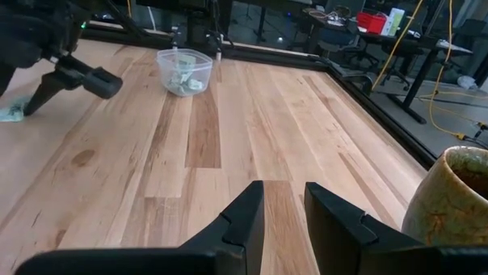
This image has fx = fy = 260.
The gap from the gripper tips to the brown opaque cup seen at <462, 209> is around 0.144 m.
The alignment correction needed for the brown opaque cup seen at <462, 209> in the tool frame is 0.125 m to the right and 0.047 m down.
